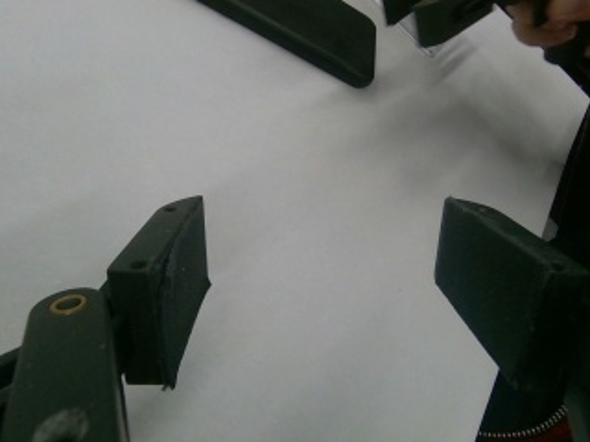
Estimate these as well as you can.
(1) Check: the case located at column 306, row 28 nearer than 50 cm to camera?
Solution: yes
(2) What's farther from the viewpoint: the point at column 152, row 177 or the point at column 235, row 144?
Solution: That would be the point at column 235, row 144.
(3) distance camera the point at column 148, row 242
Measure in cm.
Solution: Roughly 8 cm from the viewpoint.
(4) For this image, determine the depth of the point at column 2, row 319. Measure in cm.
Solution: Close to 12 cm.
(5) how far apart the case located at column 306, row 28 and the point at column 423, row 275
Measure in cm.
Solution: Estimated: 17 cm.
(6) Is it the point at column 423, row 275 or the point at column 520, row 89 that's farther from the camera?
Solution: It's the point at column 520, row 89.
